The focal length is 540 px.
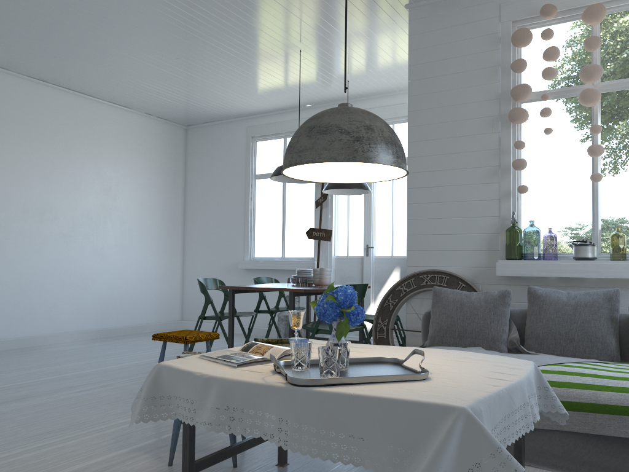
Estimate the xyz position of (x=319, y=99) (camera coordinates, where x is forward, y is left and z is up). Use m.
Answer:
(8.27, -0.07, 2.22)

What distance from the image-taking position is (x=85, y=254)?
26.8 ft

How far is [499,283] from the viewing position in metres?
4.73

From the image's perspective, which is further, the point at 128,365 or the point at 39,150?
the point at 39,150

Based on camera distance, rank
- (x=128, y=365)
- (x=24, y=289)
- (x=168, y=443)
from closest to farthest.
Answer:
(x=168, y=443) < (x=128, y=365) < (x=24, y=289)

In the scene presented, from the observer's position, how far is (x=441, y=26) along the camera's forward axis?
509 centimetres

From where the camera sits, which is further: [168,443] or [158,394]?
[168,443]

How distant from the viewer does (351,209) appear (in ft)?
27.0

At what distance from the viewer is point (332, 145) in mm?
2298

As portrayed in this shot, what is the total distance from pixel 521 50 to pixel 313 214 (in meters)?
4.39

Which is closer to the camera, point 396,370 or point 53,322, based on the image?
point 396,370

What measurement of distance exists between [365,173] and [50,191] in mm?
6312

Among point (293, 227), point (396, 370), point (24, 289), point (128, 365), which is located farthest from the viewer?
point (293, 227)

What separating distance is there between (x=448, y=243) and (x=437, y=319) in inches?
35.9

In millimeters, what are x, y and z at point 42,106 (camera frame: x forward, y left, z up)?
(7600, 3802, 1951)

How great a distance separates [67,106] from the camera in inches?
312

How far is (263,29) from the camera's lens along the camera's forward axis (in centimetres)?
584

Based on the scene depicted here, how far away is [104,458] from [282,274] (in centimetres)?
564

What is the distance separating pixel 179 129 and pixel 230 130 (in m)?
1.07

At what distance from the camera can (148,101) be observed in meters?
8.49

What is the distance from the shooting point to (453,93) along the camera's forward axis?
5.00 m

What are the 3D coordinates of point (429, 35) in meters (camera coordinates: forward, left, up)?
(5.15, -1.08, 1.98)

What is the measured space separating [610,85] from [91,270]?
7.15m
